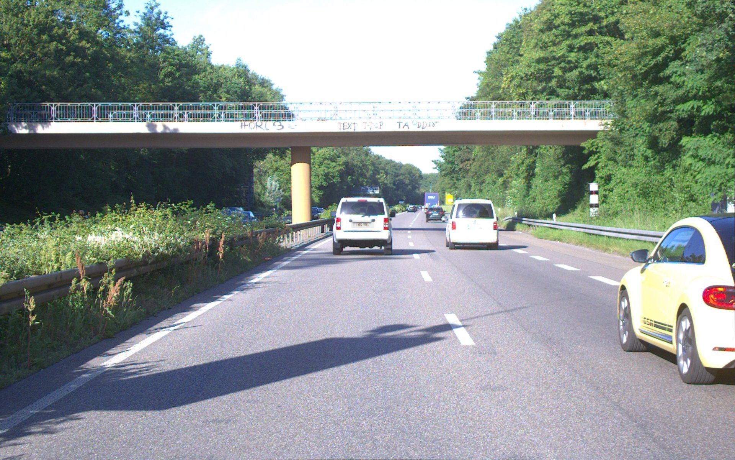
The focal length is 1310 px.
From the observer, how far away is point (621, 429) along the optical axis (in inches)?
357

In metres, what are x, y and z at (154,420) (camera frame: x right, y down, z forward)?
(-1.47, 1.35, 9.15)

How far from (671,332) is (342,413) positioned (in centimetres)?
417

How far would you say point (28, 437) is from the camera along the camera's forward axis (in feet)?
27.8

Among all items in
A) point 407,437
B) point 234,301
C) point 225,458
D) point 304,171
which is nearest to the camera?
point 225,458

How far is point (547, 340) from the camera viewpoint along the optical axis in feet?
48.5

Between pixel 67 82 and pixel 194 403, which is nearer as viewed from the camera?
pixel 194 403

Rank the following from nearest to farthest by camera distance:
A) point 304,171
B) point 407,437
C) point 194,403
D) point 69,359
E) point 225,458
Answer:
point 225,458, point 407,437, point 194,403, point 69,359, point 304,171

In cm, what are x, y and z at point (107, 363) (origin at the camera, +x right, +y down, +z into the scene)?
(-245, 130, 1246)

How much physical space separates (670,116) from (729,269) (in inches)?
1490

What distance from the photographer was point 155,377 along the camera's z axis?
11429 mm

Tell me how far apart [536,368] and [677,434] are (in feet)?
11.2

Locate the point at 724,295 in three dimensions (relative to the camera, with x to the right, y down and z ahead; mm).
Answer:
(2936, 570, 10732)

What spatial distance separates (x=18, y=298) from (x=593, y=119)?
194 ft

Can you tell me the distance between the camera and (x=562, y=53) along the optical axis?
7882 cm

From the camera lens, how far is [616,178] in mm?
65990

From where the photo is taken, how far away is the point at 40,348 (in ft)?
40.4

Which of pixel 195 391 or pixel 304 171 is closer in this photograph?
pixel 195 391

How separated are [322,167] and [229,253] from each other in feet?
148

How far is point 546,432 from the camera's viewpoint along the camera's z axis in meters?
8.79

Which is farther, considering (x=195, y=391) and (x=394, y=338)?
(x=394, y=338)

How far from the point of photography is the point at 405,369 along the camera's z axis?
12.1 meters

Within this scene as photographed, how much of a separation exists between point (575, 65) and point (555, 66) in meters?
1.20
